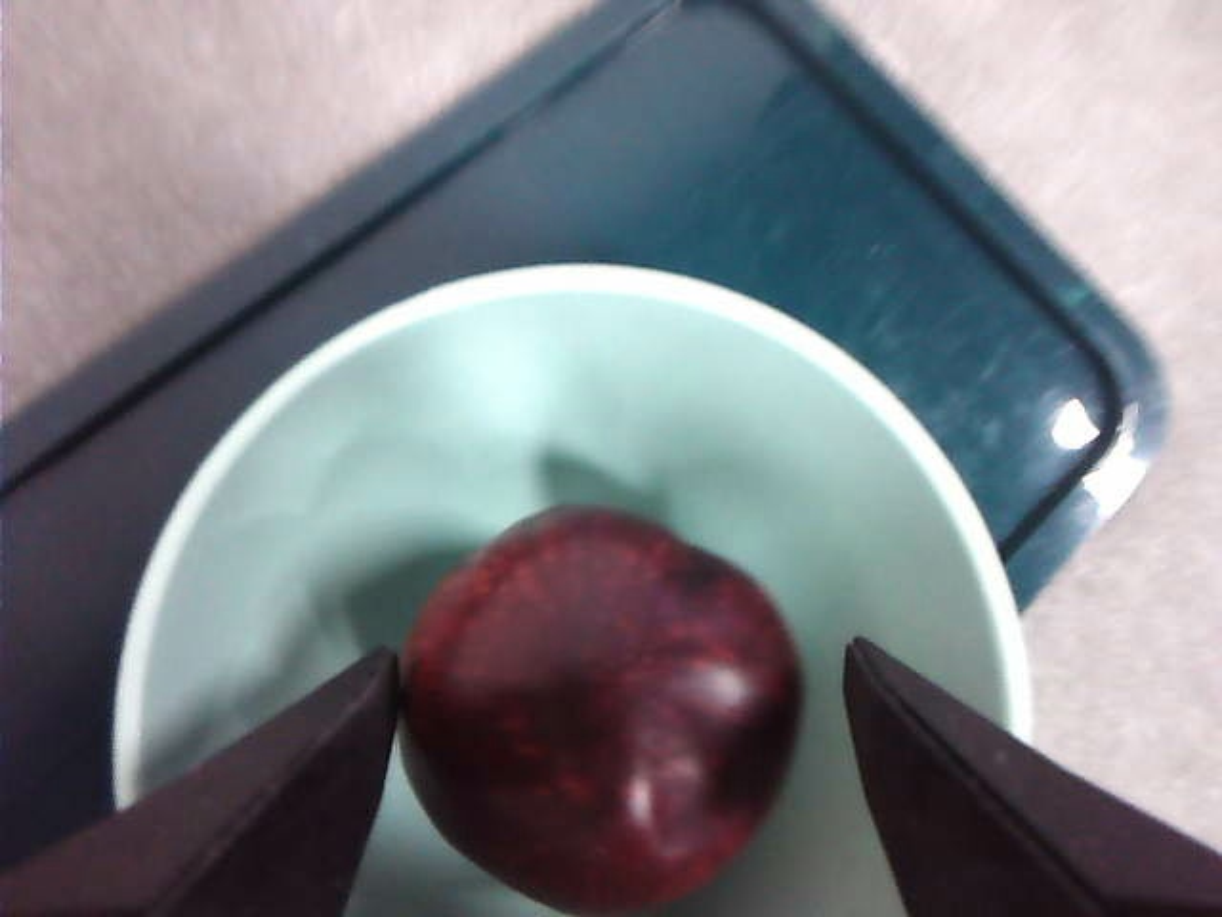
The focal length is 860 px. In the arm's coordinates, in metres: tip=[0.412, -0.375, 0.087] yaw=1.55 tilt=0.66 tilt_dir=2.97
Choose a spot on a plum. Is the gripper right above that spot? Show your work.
Plum: pixel (602, 707)
Going straight down, the gripper lands at: (632, 668)
Gap right in the picture ≈ -0.007 m
Gap up in the picture ≈ -0.006 m
Picture right, in the arm's axes = (cos(yaw), sin(yaw)) = (cos(1.55), sin(1.55)) = (0.021, 1.000)
Picture up, in the arm's axes = (-sin(yaw), cos(yaw)) = (-1.000, 0.021)
Move = gap right * picture right + gap up * picture up = -0.007 * (0.021, 1.000) + (-0.006) * (-1.000, 0.021) = (0.006, -0.007) m
New position = tip + move = (0.412, -0.375) + (0.006, -0.007) = (0.418, -0.382) m
Distance to move = sqrt(0.006^2 + (-0.007)^2) = 0.009 m
Lined up (within 0.02 m)? 0.009 < 0.02, so yes
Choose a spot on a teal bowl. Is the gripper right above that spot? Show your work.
Teal bowl: pixel (268, 495)
Going straight down, the gripper lands at: (632, 668)
Gap right in the picture ≈ -0.055 m
Gap up in the picture ≈ 0.025 m
Picture right, in the arm's axes = (cos(yaw), sin(yaw)) = (cos(1.55), sin(1.55)) = (0.021, 1.000)
Picture up, in the arm's axes = (-sin(yaw), cos(yaw)) = (-1.000, 0.021)
Move = gap right * picture right + gap up * picture up = -0.055 * (0.021, 1.000) + 0.025 * (-1.000, 0.021) = (-0.026, -0.054) m
New position = tip + move = (0.412, -0.375) + (-0.026, -0.054) = (0.386, -0.429) m
Distance to move = sqrt((-0.026)^2 + (-0.054)^2) = 0.060 m
Lined up (within 0.02 m)? 0.060 >= 0.02, so no
